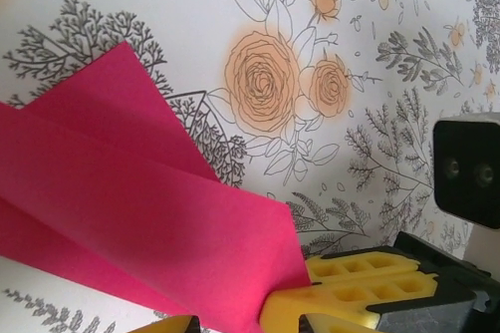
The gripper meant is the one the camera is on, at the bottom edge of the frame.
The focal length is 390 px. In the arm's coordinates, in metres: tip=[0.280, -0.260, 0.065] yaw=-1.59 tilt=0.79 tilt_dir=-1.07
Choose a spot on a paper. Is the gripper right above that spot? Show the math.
Paper: at (184, 232)
Spot straight below the gripper: (173, 292)
Offset right in the picture ≈ 0.002 m
Offset up in the picture ≈ 0.019 m
Picture right, in the arm's axes = (cos(yaw), sin(yaw)) = (cos(-1.59), sin(-1.59)) = (-0.019, -1.000)
Picture up, in the arm's axes = (-sin(yaw), cos(yaw)) = (1.000, -0.019)
Move = offset right * picture right + offset up * picture up = 0.002 * (-0.019, -1.000) + 0.019 * (1.000, -0.019) = (0.019, -0.002) m
Goal = tip + move = (0.280, -0.260) + (0.019, -0.002) = (0.299, -0.262) m
Length of the move = sqrt(0.019^2 + (-0.002)^2) = 0.019 m
Lined up (within 0.02 m)? 0.019 < 0.02, so yes
